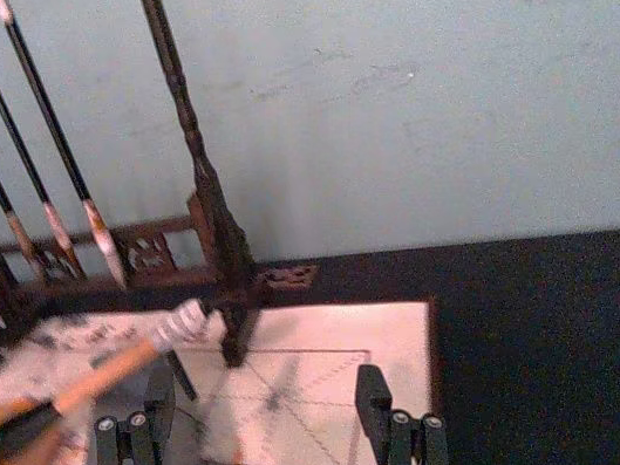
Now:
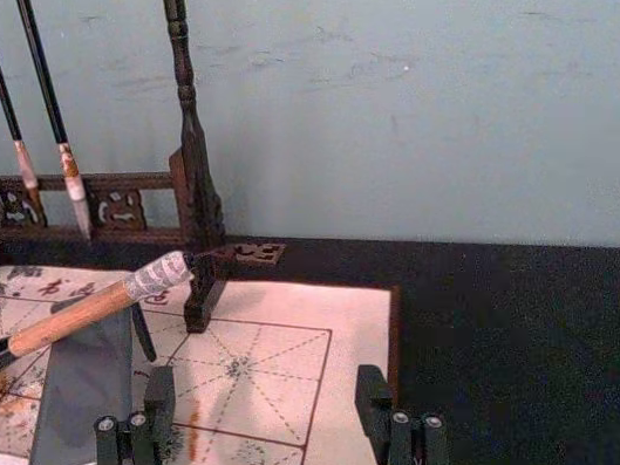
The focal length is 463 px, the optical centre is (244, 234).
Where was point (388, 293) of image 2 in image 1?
[424, 305]
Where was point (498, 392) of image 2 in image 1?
[549, 401]
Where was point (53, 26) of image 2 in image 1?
[68, 89]
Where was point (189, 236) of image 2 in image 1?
[215, 273]
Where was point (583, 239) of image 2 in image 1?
out of view
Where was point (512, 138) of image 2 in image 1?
[533, 127]
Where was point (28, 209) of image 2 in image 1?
[66, 265]
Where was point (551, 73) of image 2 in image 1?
[562, 55]
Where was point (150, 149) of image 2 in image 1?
[174, 189]
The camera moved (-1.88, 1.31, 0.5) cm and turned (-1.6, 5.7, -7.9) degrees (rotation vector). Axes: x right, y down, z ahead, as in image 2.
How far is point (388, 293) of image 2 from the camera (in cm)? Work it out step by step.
Same point in image 1: (424, 305)
Lens distortion: small
With the camera's turn undone = (424, 305) rotated by (1.6, -5.7, 7.9) degrees = (362, 310)
Parallax in x = 362 - 388 = -26 px
Pixels from centre = 362 - 244 = 118 px
Depth = (focal length × move right - pixels from centre × move ahead) / parallax = (463 × (-1.88) - 118 × 0.5) / (-26) = (-870.44 - 59) / (-26) = -929.44 / (-26) = 35.7 cm
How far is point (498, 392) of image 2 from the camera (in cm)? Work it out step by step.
Same point in image 1: (549, 401)
Lens distortion: small
With the camera's turn undone = (549, 401) rotated by (1.6, -5.7, 7.9) degrees = (462, 412)
Parallax in x = 462 - 498 = -36 px
Pixels from centre = 462 - 244 = 218 px
Depth = (focal length × move right - pixels from centre × move ahead) / parallax = (463 × (-1.88) - 218 × 0.5) / (-36) = (-870.44 - 109) / (-36) = -979.44 / (-36) = 27.2 cm
